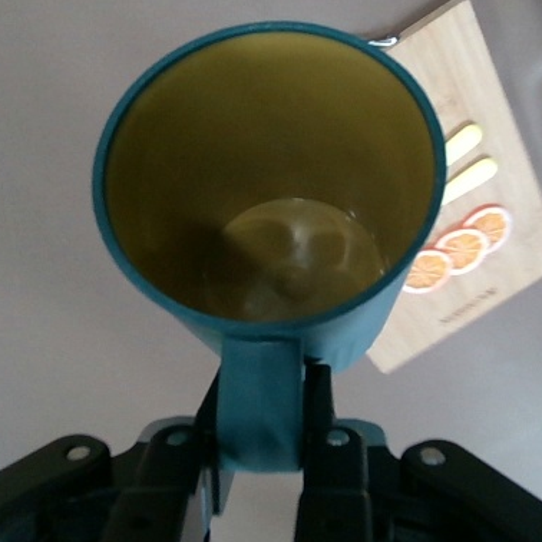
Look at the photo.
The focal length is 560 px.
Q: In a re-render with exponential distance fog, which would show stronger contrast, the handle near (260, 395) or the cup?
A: the handle
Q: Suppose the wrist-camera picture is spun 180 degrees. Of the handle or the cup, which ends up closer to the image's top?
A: the handle
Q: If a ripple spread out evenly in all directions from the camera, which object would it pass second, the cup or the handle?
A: the cup
